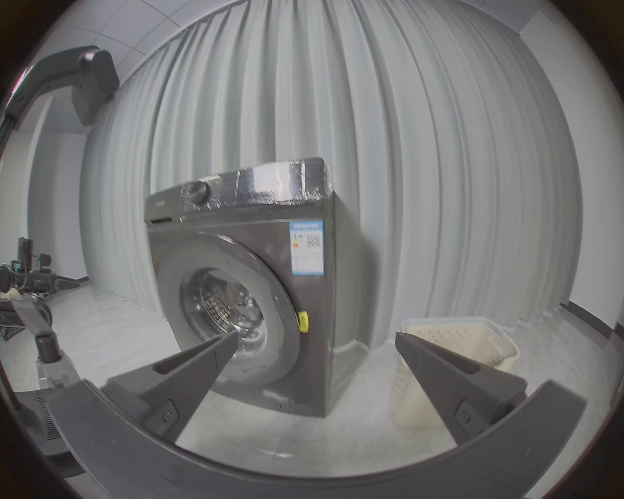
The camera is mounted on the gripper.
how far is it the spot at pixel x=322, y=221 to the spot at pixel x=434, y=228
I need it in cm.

62.5

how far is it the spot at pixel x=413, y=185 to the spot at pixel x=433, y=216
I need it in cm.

17.1

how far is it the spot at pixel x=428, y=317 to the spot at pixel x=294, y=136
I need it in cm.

112.3

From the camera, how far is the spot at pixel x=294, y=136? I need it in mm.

700

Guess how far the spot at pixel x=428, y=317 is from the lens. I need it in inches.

29.0

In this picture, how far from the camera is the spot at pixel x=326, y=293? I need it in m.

0.354

